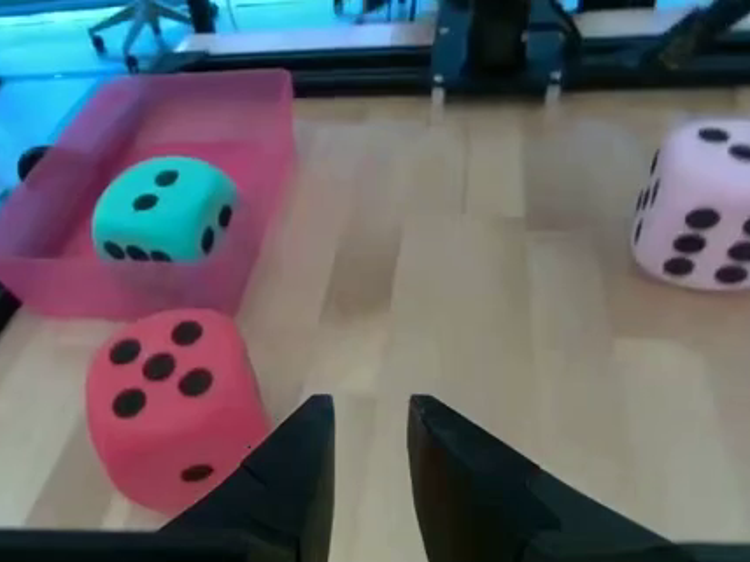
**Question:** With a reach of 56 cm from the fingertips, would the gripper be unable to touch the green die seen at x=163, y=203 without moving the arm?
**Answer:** No.

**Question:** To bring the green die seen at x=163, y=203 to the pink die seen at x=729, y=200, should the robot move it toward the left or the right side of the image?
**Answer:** right

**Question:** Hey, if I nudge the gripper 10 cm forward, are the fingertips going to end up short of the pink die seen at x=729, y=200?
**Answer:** Yes.

